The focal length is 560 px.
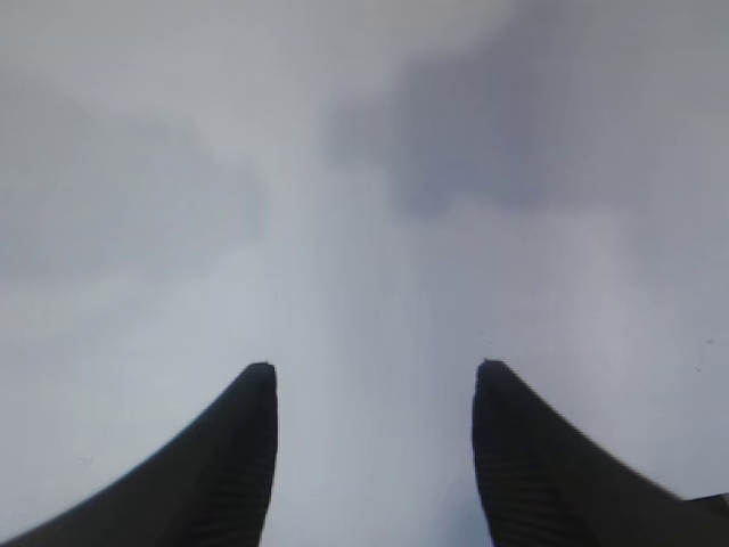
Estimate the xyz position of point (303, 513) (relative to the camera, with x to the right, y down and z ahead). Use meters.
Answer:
(-0.027, 0.113, 0.246)

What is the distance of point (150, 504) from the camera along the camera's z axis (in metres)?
0.070

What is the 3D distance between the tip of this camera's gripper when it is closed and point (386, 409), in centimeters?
12.7

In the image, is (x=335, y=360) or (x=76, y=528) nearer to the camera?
(x=76, y=528)

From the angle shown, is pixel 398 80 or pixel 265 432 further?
pixel 398 80

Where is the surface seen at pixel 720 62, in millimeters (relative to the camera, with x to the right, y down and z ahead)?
(146, -79, 231)

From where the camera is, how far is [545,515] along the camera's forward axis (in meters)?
0.079

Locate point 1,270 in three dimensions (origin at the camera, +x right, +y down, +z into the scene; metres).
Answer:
(-0.145, 0.006, 0.225)

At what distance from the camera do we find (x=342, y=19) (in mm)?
220

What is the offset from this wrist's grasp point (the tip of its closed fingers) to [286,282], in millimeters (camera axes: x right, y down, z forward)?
(-35, -21, 112)

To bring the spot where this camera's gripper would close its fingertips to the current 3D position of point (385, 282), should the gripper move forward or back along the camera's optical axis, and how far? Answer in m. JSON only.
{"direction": "forward", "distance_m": 0.114}

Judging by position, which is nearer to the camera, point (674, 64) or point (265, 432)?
point (265, 432)

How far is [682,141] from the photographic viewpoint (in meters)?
0.234

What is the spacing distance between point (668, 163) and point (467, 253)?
3.58 inches

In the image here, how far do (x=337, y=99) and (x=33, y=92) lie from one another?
11.7 cm

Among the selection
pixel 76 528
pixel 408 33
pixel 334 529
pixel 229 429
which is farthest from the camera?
pixel 334 529

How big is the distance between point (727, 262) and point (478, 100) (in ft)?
0.421

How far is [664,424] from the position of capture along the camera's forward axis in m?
0.251

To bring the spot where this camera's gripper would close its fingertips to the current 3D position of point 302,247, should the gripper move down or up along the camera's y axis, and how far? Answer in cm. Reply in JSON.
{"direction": "up", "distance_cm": 3.5}

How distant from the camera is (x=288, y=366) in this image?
0.237m

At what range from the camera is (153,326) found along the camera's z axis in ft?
0.761

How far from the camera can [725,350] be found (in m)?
0.248

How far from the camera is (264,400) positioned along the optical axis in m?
0.105

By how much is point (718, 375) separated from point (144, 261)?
25.1cm

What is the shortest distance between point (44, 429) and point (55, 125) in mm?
124

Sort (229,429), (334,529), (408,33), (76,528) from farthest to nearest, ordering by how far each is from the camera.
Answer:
(334,529), (408,33), (229,429), (76,528)

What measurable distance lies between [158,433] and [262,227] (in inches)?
3.85
